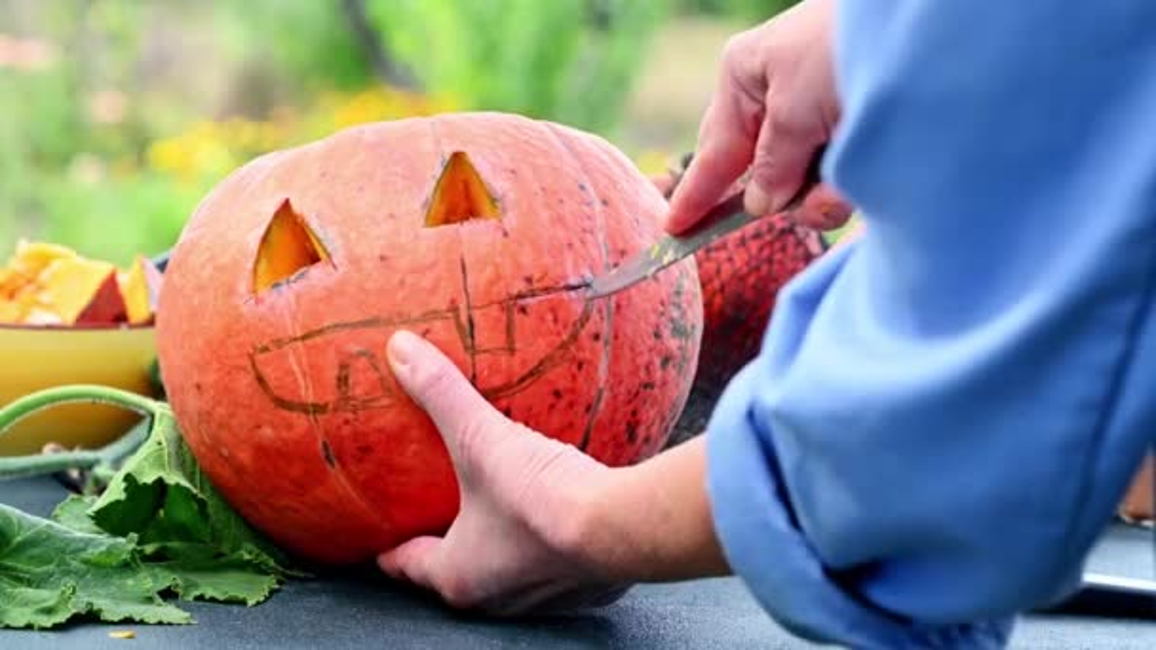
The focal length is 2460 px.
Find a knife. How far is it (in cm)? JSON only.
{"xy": [687, 242], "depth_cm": 118.3}
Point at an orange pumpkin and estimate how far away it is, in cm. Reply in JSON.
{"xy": [424, 274], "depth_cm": 120.5}
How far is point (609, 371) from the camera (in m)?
1.235
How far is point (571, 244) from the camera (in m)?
1.228
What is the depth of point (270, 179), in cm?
125.7
